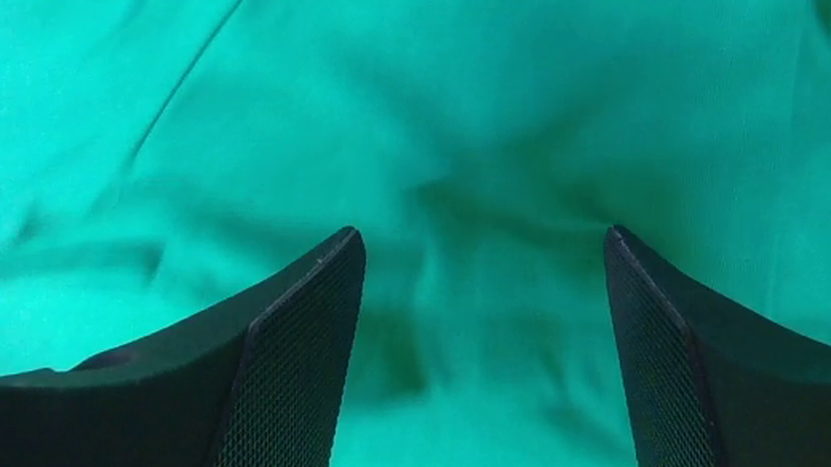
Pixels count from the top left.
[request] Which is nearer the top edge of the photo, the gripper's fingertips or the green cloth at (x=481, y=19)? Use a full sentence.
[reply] The green cloth at (x=481, y=19) is closer to the top edge than the gripper's fingertips.
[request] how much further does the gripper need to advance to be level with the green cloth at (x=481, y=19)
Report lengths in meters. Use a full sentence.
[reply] Ignoring sideways offset, the green cloth at (x=481, y=19) is ahead of the fingertips along the gripper's axis by 0.042 m.
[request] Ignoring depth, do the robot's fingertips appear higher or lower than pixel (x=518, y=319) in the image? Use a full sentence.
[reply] The robot's fingertips are higher in the image.
